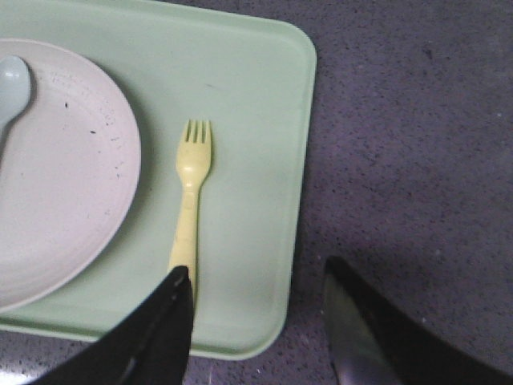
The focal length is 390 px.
Under 41cm from my fingertips to the spoon?
=> Yep.
Am I to the right of the plate near 70,166, meaning I should slide left?
=> Yep.
Which is nearer the gripper, the tray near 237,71 or the fork?
=> The fork.
